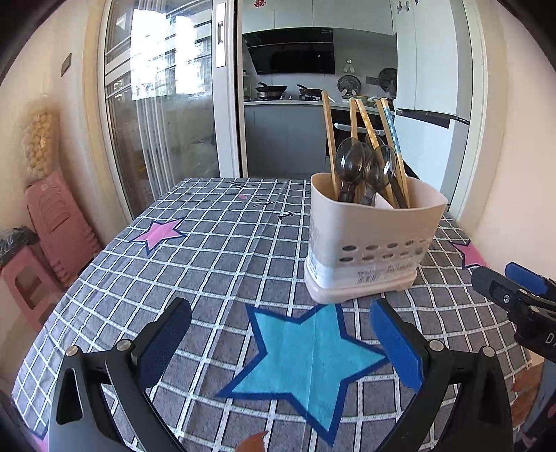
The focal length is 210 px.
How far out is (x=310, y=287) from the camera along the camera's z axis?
0.821ft

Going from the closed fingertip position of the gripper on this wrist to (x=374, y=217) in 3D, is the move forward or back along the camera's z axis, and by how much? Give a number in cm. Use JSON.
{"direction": "forward", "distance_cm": 4.4}

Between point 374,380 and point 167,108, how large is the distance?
2.828ft

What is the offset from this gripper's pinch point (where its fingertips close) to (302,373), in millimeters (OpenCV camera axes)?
(21, 94, 43)

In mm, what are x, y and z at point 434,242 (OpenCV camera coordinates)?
(295, 9, 334)

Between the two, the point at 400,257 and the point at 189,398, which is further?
the point at 400,257

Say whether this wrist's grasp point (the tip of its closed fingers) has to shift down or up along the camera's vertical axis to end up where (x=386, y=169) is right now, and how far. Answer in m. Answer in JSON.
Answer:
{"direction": "up", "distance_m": 0.106}

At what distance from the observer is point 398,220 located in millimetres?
179

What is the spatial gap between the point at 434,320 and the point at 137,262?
44.8cm

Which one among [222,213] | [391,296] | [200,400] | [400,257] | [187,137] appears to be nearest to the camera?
[200,400]

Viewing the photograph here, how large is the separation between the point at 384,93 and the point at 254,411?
2561 mm

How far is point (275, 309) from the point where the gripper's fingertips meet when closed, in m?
0.119

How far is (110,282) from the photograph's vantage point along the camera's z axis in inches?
10.20

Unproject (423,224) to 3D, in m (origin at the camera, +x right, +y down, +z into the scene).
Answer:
(0.149, -0.014, 0.187)

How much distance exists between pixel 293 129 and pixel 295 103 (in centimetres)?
26.0

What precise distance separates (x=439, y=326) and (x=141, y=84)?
99.5 centimetres

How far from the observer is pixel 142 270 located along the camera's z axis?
0.287 metres

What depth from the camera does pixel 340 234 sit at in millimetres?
187

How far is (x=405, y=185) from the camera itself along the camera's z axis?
0.765 ft

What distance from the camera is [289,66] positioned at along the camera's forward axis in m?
1.772

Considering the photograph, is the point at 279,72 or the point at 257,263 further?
the point at 279,72

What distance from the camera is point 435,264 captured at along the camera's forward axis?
28.7cm

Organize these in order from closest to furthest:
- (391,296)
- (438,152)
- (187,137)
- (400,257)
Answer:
1. (400,257)
2. (391,296)
3. (438,152)
4. (187,137)

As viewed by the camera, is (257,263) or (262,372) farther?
(257,263)

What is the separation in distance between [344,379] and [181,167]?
816 millimetres

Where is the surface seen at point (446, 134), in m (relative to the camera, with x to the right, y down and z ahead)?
(0.510, -0.318, 0.452)

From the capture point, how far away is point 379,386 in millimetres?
153
